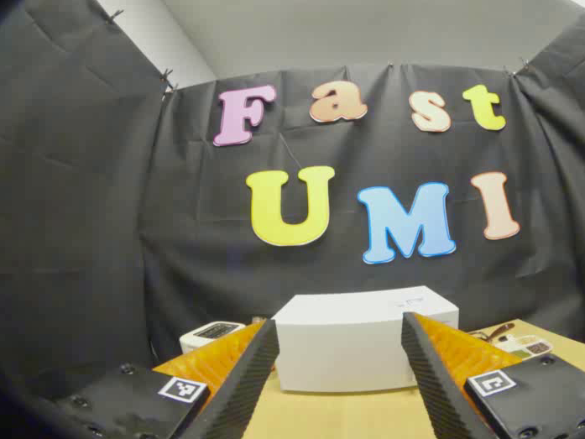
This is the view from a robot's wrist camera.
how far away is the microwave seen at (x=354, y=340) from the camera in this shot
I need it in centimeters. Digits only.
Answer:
54.8
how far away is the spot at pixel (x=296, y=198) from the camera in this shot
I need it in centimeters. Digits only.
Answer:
103.9
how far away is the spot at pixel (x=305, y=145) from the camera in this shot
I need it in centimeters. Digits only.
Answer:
109.4
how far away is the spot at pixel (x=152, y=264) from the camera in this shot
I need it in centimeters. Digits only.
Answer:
105.9
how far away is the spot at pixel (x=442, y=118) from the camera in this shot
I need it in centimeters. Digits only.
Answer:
100.0
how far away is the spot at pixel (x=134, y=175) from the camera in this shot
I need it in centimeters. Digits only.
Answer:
106.4
